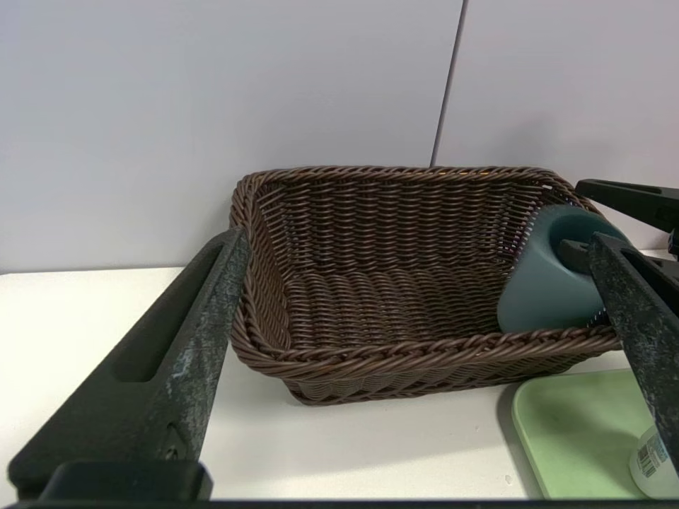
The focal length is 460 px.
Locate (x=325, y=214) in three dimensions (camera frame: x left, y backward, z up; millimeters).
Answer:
(11, -403, 35)

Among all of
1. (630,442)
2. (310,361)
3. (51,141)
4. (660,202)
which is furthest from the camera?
(51,141)

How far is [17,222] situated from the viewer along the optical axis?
1.303 ft

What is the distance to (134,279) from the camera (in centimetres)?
43.1

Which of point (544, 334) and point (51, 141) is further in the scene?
point (51, 141)

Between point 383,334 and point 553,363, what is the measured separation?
0.440 ft

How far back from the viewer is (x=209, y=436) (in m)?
0.318

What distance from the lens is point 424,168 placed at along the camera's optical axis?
0.397m

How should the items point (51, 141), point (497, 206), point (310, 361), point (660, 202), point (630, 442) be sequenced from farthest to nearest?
point (497, 206) → point (51, 141) → point (630, 442) → point (660, 202) → point (310, 361)

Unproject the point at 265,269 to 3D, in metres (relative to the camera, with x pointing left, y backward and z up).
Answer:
(0.055, -0.356, -0.012)

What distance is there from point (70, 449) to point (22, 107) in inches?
13.89

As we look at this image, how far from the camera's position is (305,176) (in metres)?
0.379

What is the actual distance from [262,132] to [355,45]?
0.098 metres

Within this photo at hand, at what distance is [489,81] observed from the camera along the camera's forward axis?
0.355 m

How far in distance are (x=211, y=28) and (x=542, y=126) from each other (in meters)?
0.276

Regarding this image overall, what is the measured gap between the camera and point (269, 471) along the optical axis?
0.986ft

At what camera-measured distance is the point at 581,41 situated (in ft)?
1.114

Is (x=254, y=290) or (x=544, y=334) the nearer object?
(x=544, y=334)

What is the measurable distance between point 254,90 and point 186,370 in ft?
0.986

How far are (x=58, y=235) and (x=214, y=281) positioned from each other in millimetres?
379

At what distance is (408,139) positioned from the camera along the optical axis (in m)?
0.382

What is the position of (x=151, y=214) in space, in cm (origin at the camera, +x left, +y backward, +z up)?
(15.9, -40.6, 3.4)
